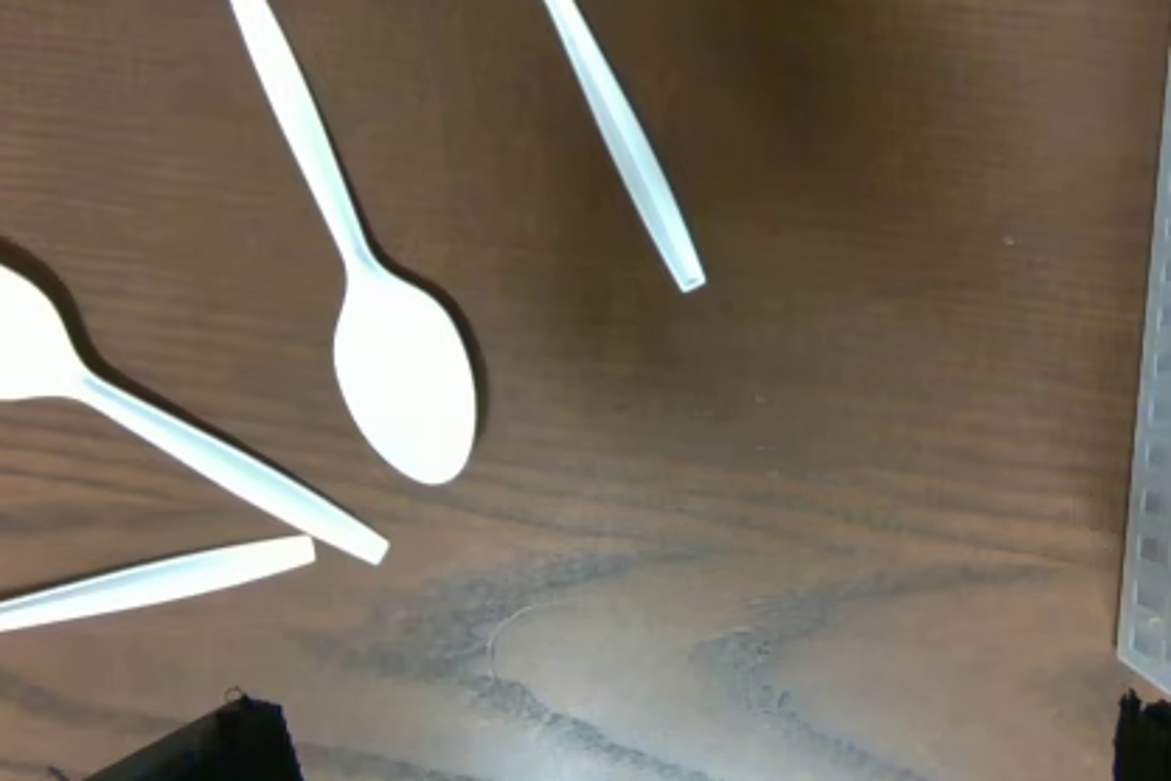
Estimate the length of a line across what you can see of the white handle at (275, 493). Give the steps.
Real size ≈ 10.3 cm
Edge pixels: (81, 387), (385, 553)
Apparent size = √((385 - 81)² + (553 - 387)²) = 346 px
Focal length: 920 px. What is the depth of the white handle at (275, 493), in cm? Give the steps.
Distance = focal length × real size / apparent size = 920 × 10.3 / 346 = 27.4 cm
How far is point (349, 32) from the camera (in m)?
0.277
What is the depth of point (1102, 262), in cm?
28.3
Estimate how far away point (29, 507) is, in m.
0.273
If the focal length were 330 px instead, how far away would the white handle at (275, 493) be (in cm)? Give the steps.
Distance = focal length × real size / apparent size = 330 × 10.3 / 346 = 9.8 cm
